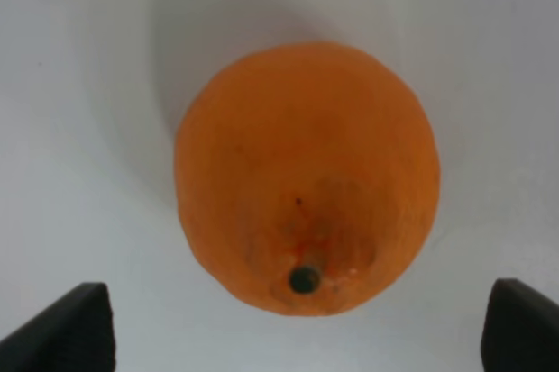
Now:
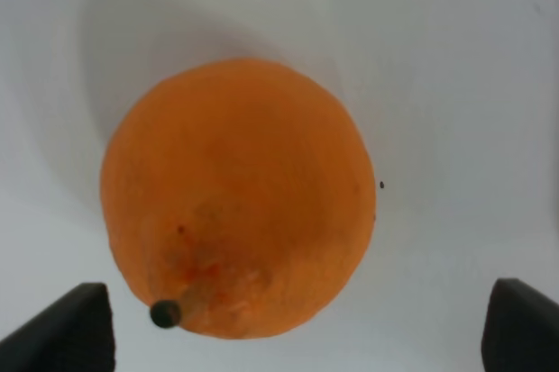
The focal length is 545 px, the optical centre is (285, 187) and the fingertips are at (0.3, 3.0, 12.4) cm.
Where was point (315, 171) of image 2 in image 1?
[409, 156]
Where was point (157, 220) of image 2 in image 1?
[266, 190]
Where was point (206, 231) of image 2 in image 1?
[321, 204]
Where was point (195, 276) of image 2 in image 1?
[305, 249]
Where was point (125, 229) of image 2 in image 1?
[218, 198]
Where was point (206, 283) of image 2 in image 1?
[321, 255]
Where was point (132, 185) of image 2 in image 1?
[231, 154]
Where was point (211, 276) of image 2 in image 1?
[323, 249]
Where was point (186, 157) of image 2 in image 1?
[297, 130]
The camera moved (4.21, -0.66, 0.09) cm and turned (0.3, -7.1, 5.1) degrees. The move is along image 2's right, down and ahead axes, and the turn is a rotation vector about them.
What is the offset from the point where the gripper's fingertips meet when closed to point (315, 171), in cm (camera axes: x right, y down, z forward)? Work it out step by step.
Match in image 1: (409, 156)
Lens distortion: small
Corrected for the turn = (409, 156) rotated by (-0.3, 7.1, -5.1) degrees = (479, 143)
Disparity in x = 479 - 315 = 164 px
Pixels from centre = 479 - 285 = 194 px
Depth = (focal length * move right - pixels from centre * move ahead) / disparity = (545 * 4.21 - 194 * 0.09) / 164 = (2294.45 - 17.46) / 164 = 2276.99 / 164 = 13.9 cm
Right of the camera = (x - centre x) * depth / focal length = (315 - 285) * 13.9 / 545 = 0.8 cm
Down from the camera = (y - centre y) * depth / focal length = (171 - 187) * 13.9 / 545 = -0.4 cm
Offset = (right, down, depth) - fingertips = (0.8, -0.4, 13.9) - (0.3, 3.0, 12.4) = (0.5, -3.4, 1.5) cm
Between the fingers? no
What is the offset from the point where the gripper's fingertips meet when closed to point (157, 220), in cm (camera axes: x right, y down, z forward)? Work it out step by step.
Match in image 1: (266, 190)
Lens distortion: small
Corrected for the turn = (266, 190) rotated by (-0.3, 7.1, -5.1) degrees = (334, 192)
Disparity in x = 334 - 157 = 177 px
Pixels from centre = 334 - 285 = 49 px
Depth = (focal length * move right - pixels from centre * move ahead) / disparity = (545 * 4.21 - 49 * 0.09) / 177 = (2294.45 - 4.41) / 177 = 2290.04 / 177 = 12.9 cm
Right of the camera = (x - centre x) * depth / focal length = (157 - 285) * 12.9 / 545 = -3.0 cm
Down from the camera = (y - centre y) * depth / focal length = (220 - 187) * 12.9 / 545 = 0.8 cm
Offset = (right, down, depth) - fingertips = (-3.0, 0.8, 12.9) - (0.3, 3.0, 12.4) = (-3.3, -2.2, 0.5) cm
Between the fingers? no
